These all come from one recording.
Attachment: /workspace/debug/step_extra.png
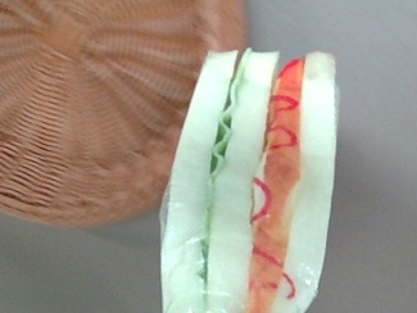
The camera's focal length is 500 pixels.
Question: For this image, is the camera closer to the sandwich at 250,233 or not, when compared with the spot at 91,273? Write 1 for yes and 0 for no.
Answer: 1

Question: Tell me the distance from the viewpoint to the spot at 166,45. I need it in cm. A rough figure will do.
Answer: 41cm.

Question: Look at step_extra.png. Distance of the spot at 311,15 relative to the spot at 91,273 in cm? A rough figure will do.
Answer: 31cm.

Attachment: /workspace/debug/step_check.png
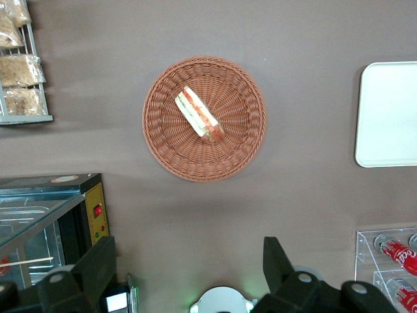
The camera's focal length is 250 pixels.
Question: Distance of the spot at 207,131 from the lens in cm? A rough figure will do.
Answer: 52cm.

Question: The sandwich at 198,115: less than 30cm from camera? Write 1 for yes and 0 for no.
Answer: 0

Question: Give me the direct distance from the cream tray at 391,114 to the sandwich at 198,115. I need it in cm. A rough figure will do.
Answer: 50cm.

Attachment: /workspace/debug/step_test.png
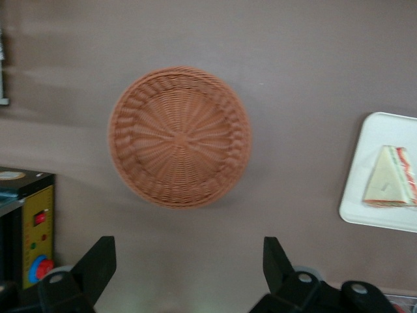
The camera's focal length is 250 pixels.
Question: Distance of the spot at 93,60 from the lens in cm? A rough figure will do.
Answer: 54cm.

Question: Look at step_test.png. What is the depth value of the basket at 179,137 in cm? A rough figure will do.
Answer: 56cm.

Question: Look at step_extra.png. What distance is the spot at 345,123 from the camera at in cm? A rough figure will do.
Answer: 40cm.

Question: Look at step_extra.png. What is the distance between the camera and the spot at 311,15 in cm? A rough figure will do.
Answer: 39cm.

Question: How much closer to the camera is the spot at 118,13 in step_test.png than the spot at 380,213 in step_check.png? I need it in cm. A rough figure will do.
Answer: 18cm.

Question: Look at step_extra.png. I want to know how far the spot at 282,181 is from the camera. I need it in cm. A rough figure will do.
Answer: 14cm.

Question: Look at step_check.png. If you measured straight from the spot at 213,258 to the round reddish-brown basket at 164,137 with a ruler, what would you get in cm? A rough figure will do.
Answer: 37cm.

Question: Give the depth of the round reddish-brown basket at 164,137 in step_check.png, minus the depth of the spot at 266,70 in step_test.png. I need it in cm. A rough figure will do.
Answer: 10cm.

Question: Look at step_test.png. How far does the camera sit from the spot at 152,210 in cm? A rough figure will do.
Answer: 60cm.

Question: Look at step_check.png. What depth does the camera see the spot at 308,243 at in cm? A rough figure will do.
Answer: 72cm.

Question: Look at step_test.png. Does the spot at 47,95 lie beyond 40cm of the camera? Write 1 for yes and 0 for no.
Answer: 1

